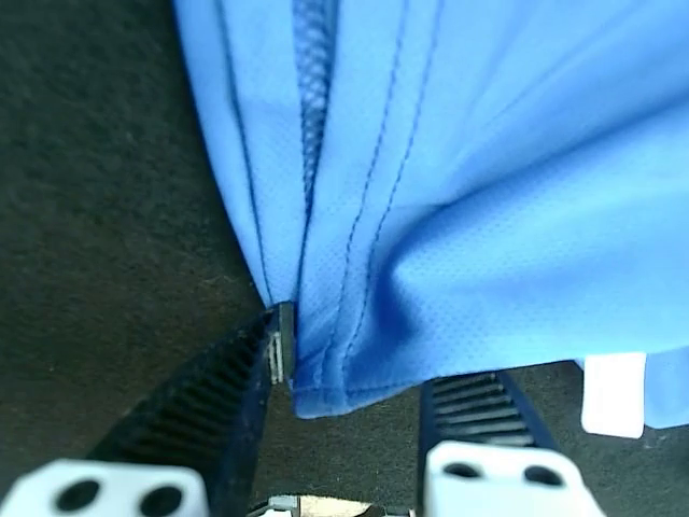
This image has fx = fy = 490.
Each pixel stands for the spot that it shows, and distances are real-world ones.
From the spot at (220, 223), how far is the spot at (43, 285)? Roughly is fine.

Around 2 inches.

From the spot at (498, 457), how far is the spot at (131, 183)? Roughly is fine.

Around 4 inches.

From the spot at (186, 351), how far is the spot at (291, 470)? Roughly is fine.

Around 3 inches.

Does the spot at (186, 351) lie beyond 3 inches of the camera? Answer yes or no.

Yes.

camera to the spot at (291, 470) distance pls
Roughly is fine.

Around 7 inches.

Let me know the depth of the spot at (131, 183). Roughly is fine.

Around 5 inches.

Guess how far the spot at (43, 285) is from the lens. Roughly is fine.

Around 5 inches.

The spot at (220, 223) vs the spot at (498, 457), which is nearer the lens?

The spot at (498, 457).

